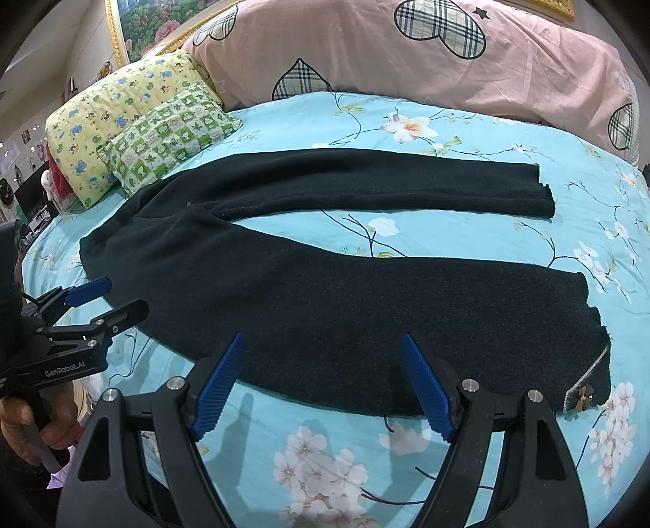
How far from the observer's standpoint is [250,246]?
23.6 centimetres

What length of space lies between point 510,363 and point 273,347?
153mm

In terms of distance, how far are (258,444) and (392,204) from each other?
0.243m

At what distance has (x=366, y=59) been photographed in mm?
405

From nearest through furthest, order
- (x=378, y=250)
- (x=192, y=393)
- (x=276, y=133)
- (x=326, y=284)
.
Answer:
1. (x=192, y=393)
2. (x=326, y=284)
3. (x=378, y=250)
4. (x=276, y=133)

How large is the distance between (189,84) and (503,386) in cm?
88.5

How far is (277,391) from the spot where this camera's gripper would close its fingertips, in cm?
5.2

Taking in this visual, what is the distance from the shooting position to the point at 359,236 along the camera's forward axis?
0.755 feet

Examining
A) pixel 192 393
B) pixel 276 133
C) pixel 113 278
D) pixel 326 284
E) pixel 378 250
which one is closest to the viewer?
pixel 192 393

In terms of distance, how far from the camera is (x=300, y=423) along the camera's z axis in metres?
0.126

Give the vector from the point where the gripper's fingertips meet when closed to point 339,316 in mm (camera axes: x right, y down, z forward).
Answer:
(10, -3, 38)

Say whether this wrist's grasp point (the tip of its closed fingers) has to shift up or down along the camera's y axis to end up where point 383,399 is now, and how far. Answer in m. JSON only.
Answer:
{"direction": "down", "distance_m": 0.037}

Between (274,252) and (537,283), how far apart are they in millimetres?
221

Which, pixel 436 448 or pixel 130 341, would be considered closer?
pixel 436 448

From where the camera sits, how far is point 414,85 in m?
0.417

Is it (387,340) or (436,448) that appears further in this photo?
(387,340)

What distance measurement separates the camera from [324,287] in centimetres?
18.7

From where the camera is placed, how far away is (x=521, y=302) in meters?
0.126

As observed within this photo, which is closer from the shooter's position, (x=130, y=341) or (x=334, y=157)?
(x=130, y=341)

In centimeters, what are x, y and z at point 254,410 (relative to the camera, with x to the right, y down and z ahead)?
(-4.3, 9.1, 13.7)

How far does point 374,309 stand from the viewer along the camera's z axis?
0.163 m

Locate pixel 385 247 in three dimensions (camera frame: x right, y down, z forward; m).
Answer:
(0.055, -0.017, 0.212)

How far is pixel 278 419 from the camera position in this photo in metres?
0.130

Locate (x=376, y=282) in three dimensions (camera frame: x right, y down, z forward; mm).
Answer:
(40, 11, 179)

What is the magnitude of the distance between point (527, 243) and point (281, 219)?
25.5 centimetres

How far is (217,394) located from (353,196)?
232 mm

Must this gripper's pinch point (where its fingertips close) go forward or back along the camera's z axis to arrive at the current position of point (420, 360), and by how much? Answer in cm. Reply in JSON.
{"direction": "back", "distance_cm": 4.0}
